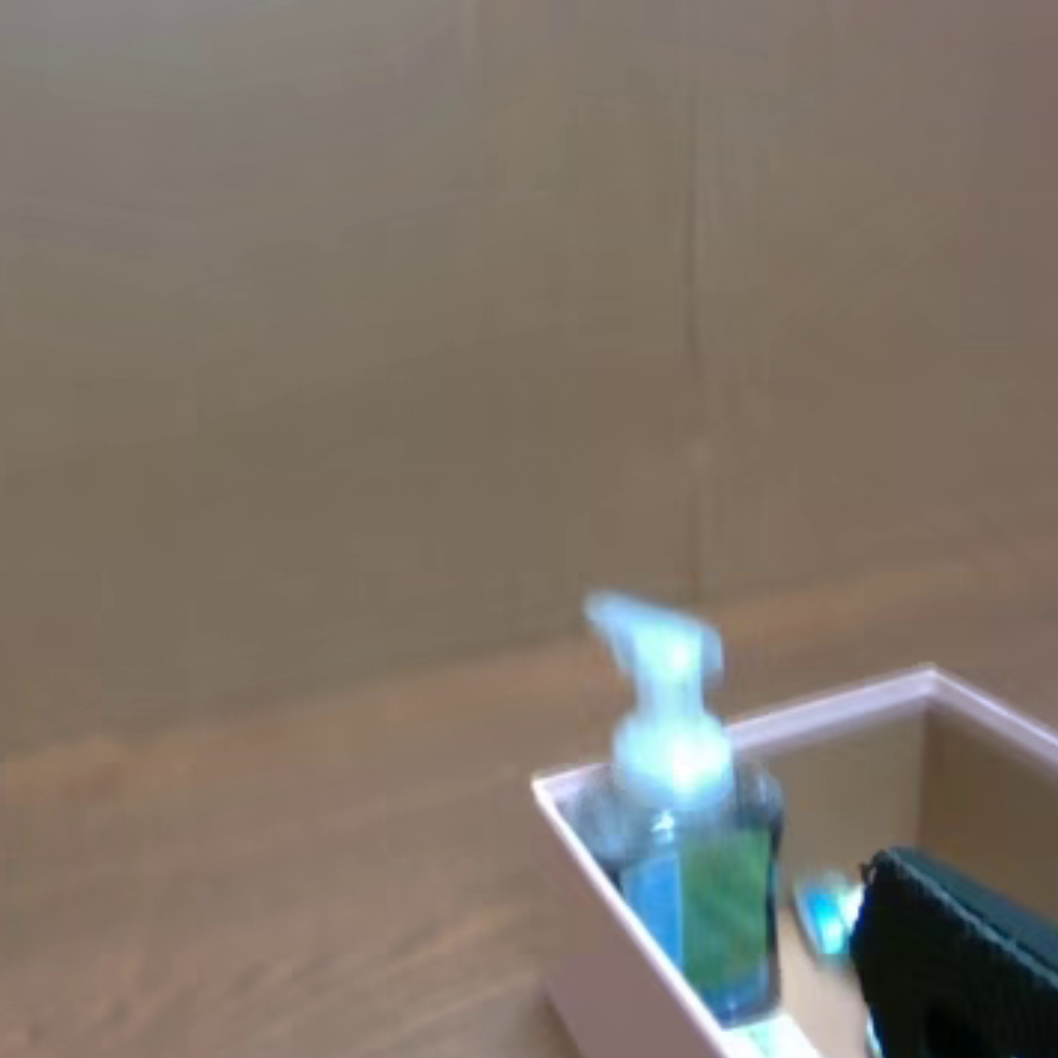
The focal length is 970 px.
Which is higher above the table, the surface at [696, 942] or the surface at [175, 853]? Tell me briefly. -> Of the surface at [696, 942] and the surface at [175, 853], the surface at [696, 942] is higher.
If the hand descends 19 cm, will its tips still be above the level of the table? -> yep
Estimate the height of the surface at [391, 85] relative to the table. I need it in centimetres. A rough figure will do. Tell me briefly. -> Measured up from the table, the surface at [391, 85] is at 37 cm.
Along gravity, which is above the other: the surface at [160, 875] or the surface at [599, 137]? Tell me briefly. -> The one that's higher is the surface at [599, 137].
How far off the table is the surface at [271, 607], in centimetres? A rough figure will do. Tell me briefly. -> Relative to the table, the height of the surface at [271, 607] is 7 cm.
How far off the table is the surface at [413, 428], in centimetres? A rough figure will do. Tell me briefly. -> The surface at [413, 428] is 17 cm above the table.
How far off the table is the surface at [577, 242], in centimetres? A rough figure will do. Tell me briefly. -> The surface at [577, 242] is 27 cm above the table.
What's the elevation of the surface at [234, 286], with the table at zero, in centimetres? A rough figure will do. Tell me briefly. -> The surface at [234, 286] is 27 cm above the table.
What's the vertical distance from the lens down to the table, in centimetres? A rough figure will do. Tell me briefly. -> The lens's height over the table is 33 cm.
